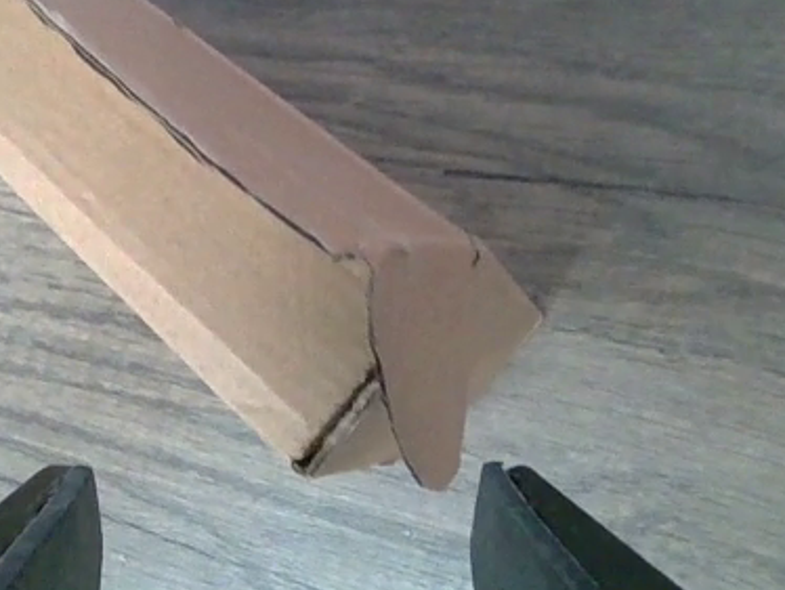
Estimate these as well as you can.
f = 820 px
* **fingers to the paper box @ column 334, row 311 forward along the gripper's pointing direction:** 51 mm
